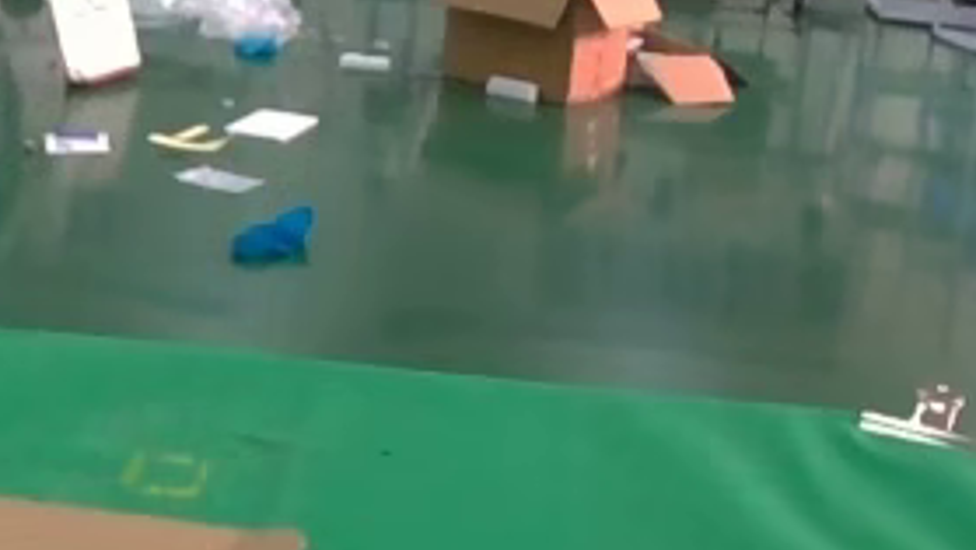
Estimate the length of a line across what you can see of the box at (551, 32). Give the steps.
Actual span ≈ 59.0 cm
Edge pixels: (449, 22), (630, 41)
Span in pixels = sqrt((630 - 449)^2 + (41 - 22)^2) = 182 px
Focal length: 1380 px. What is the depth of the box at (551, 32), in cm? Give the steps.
Distance = focal length * actual span / span in pixels = 1380 * 59.0 / 182 = 447.4 cm
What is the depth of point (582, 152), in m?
3.987
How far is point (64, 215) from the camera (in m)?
3.160
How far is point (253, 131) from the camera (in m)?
3.878
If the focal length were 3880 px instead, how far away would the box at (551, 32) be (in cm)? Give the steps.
Distance = focal length * actual span / span in pixels = 3880 * 59.0 / 182 = 1257.8 cm
